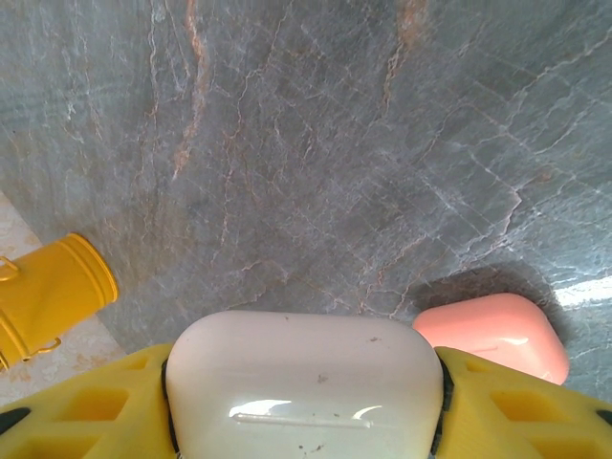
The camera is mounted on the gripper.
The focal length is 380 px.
Is the distance from the camera to the spot at (587,33) smaller than the distance from the camera to the spot at (432,61)? Return a boolean.
True
Tell me if the spot at (416,185) is beyond 300 mm from the camera. Return a boolean.
False
Which lies at a shorter distance from the camera: the spot at (587,98) or the spot at (181,312)? Answer in a sentence.
It looks like the spot at (587,98) is nearer.
What's the z-distance of the spot at (425,365) from the camera? Use mm. Tell me briefly.
Maybe 72 mm.
What's the range from the camera to the spot at (19,266)? Use mm. Tell me briefly.
Roughly 356 mm.
I want to know how far the spot at (416,185) is from the spot at (432,61). Use mm. Answer in a sentence.
The distance is about 49 mm.
